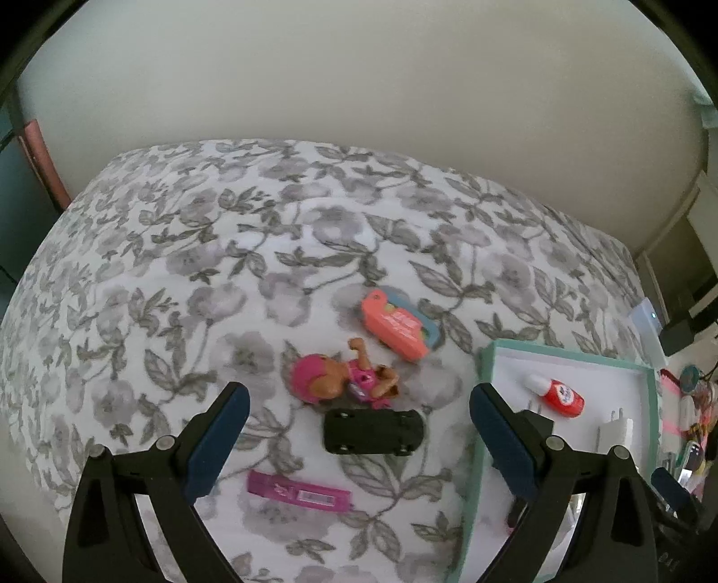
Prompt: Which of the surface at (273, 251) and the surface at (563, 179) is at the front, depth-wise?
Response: The surface at (273, 251).

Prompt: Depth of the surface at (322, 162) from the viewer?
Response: 37.1 centimeters.

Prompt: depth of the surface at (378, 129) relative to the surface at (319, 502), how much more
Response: 22.5 centimeters.

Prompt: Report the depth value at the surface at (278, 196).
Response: 33.1 centimeters.

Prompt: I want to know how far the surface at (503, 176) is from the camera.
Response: 39.2 centimeters.

